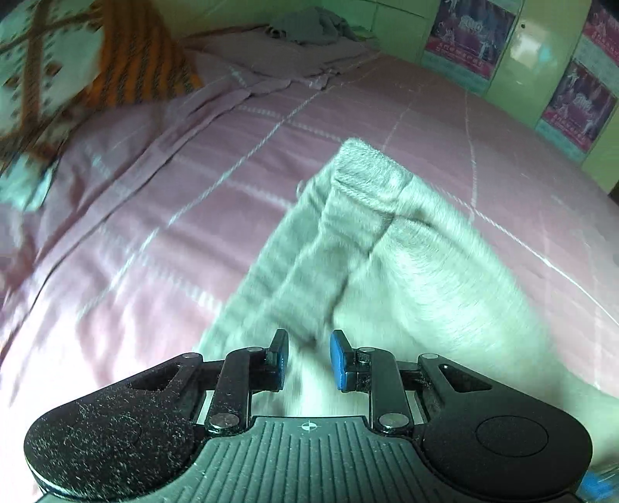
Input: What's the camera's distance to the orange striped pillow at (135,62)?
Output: 299 mm.
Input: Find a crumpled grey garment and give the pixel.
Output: (309,28)
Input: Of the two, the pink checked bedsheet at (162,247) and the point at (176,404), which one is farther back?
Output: The pink checked bedsheet at (162,247).
